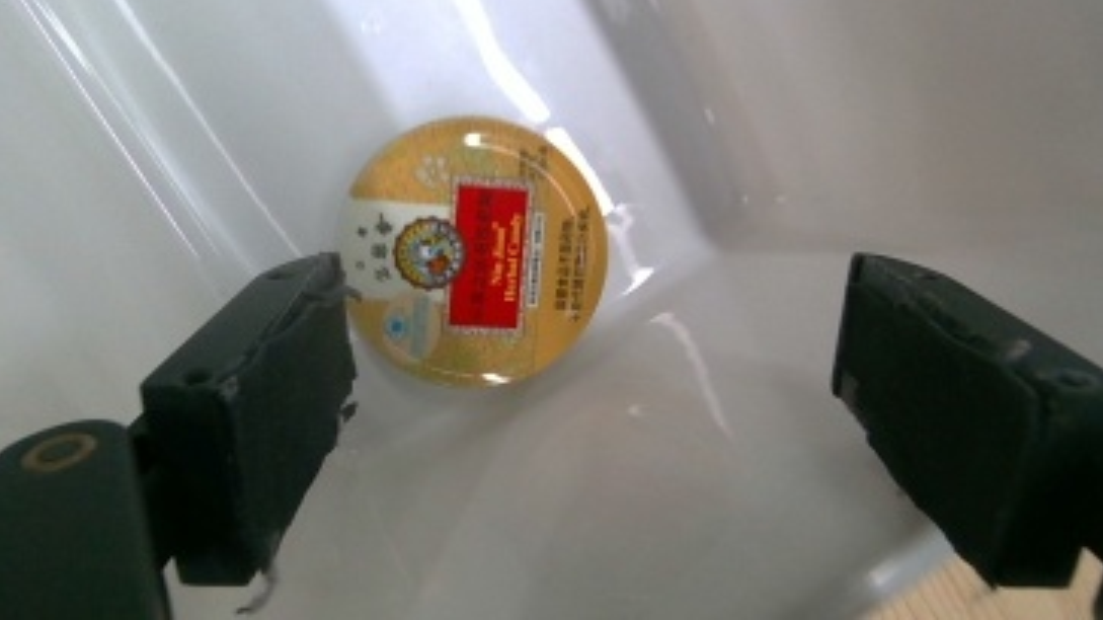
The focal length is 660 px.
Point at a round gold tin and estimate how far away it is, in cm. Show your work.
Position in the image: (475, 250)
Endpoints: (474, 120), (474, 384)
Span in pixels = 384 - 120 = 264 px
Physical span ~ 6.8 cm
Distance from the camera = focal length * physical span / span in pixels = 660 * 6.8 / 264 = 17.0 cm
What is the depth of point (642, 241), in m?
0.201
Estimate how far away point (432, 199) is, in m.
0.167
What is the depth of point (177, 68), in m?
0.175
